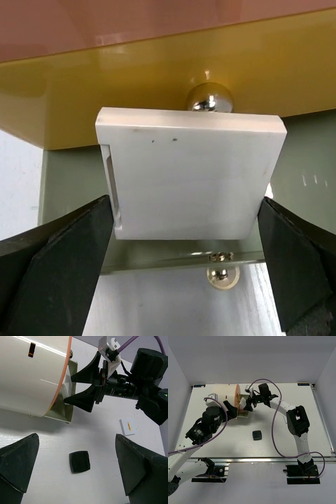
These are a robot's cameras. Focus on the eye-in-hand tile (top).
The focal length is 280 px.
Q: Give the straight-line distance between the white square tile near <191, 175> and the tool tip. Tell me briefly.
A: Right now, the white square tile near <191, 175> is 1.2 in from the gripper tips.
